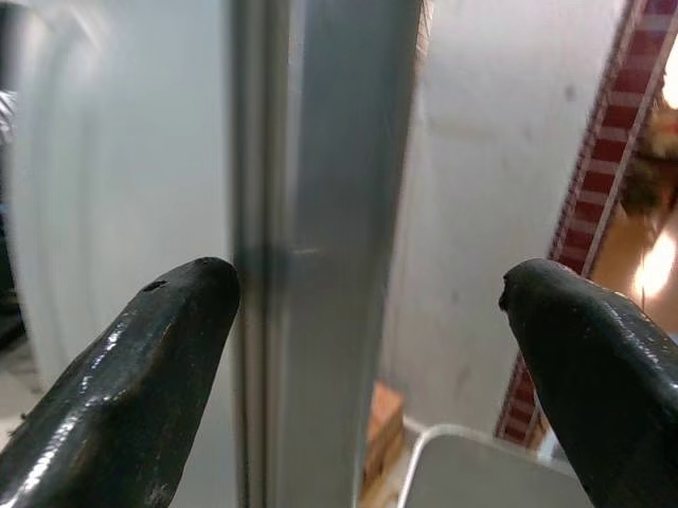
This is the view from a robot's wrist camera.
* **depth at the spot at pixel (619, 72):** 63.5 cm
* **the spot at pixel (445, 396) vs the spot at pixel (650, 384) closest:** the spot at pixel (650, 384)
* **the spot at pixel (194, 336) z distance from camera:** 7.5 cm
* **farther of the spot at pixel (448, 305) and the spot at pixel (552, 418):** the spot at pixel (448, 305)
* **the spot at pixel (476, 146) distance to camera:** 81.1 cm
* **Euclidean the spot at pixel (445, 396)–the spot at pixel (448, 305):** 21.7 cm
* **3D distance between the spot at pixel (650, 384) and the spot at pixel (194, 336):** 7.1 cm
